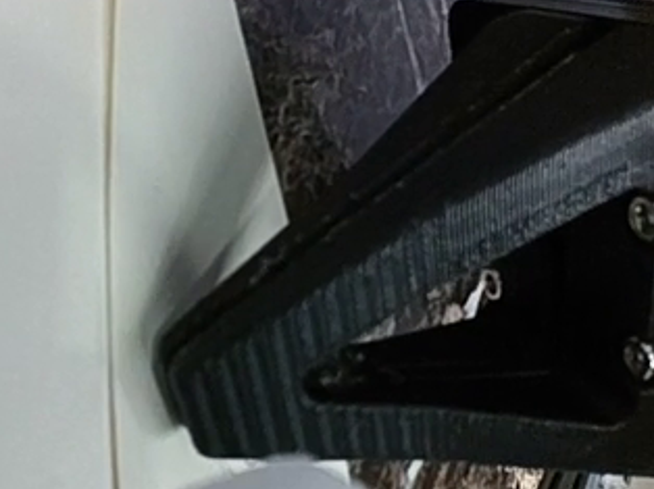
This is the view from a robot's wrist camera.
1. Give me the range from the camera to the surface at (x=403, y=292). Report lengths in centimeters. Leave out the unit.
8.2
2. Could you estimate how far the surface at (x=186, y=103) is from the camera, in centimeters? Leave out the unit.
9.7
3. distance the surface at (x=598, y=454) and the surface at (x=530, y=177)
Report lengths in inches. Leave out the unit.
1.8
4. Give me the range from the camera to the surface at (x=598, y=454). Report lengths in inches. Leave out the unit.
3.8
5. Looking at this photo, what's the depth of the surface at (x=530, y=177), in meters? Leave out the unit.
0.078
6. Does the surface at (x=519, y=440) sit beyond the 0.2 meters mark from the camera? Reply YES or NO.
NO
